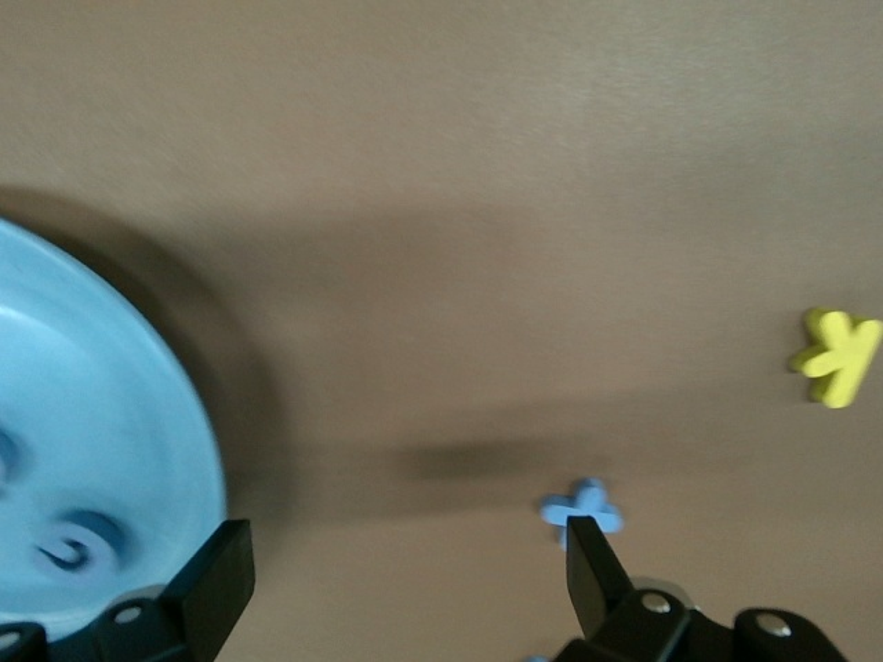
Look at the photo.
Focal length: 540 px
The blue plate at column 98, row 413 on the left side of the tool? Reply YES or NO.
YES

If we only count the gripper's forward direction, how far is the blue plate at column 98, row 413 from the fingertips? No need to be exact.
4 cm

